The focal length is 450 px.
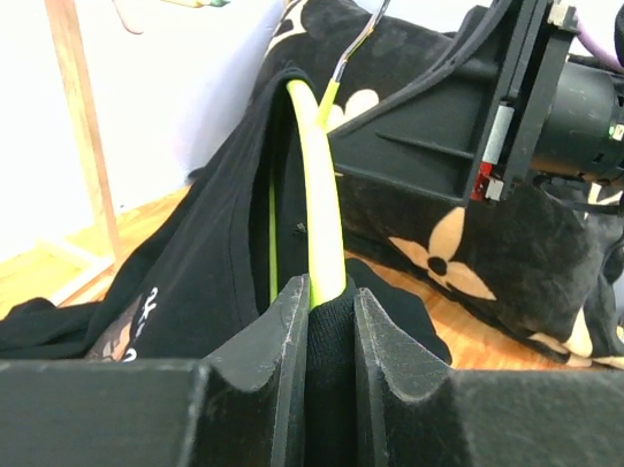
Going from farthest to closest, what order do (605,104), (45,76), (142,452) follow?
(45,76), (605,104), (142,452)

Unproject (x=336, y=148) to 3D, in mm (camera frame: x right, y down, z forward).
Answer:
(12, -42, 223)

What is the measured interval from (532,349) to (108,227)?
574 millimetres

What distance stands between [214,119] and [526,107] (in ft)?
2.304

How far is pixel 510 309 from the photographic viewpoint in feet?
1.843

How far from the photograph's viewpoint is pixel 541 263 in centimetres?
51.6

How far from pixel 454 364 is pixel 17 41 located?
2.151 ft

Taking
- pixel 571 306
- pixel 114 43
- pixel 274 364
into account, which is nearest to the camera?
pixel 274 364

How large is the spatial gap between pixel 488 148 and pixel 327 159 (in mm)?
84

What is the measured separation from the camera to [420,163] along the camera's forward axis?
22.0cm

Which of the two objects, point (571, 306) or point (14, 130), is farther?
point (14, 130)

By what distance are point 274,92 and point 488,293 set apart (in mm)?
440

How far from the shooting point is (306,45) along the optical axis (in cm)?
66.2

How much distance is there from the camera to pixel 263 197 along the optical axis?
237 millimetres

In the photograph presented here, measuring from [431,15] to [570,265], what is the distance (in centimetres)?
47.3

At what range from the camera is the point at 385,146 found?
0.220m

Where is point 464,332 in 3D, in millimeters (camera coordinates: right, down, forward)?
(213, 139, 615)

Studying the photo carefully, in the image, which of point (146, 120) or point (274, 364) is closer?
point (274, 364)

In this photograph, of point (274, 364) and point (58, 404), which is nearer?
point (58, 404)

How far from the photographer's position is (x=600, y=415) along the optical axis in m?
0.031

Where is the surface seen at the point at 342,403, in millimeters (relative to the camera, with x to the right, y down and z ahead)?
(8, 44, 114)

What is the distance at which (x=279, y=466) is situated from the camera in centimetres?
6.4

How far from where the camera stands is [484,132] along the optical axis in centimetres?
20.3
